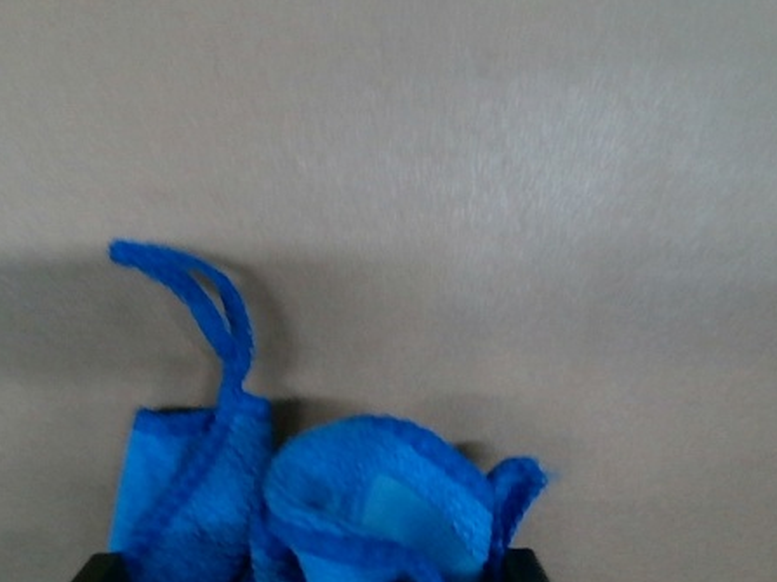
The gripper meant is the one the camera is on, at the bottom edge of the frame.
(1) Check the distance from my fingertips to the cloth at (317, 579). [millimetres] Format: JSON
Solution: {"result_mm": 40}
